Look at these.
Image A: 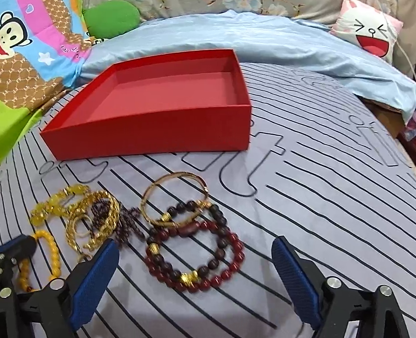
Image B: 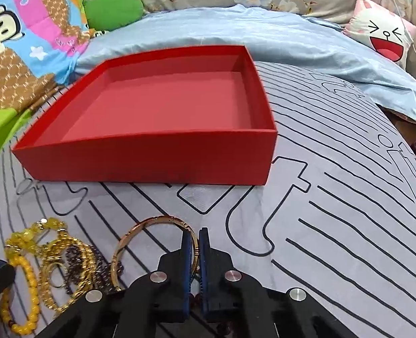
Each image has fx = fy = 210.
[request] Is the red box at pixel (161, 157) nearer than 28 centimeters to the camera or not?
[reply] yes
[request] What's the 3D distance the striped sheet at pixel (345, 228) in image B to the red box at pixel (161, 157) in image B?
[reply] 14.2 centimeters
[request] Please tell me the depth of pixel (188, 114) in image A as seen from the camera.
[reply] 17.3 centimeters
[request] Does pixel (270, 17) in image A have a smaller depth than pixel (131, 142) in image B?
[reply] no
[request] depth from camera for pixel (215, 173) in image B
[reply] 14.5 centimeters
